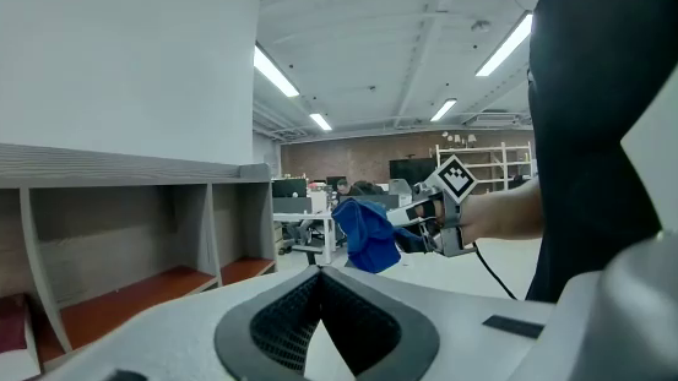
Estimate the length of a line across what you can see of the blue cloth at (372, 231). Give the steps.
True size ~ 7.2 cm
Endpoints: (346, 242), (390, 224)
Apparent size = sqrt((390 - 346)**2 + (242 - 224)**2) = 48 px
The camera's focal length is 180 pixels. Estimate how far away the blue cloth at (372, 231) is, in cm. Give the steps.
Distance from the camera = focal length * true size / apparent size = 180 * 7.2 / 48 = 27.0 cm
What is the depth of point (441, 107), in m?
3.064
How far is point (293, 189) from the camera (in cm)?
286.5
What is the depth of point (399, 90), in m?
3.150
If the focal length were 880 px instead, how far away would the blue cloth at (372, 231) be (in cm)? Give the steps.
Distance from the camera = focal length * true size / apparent size = 880 * 7.2 / 48 = 132.0 cm
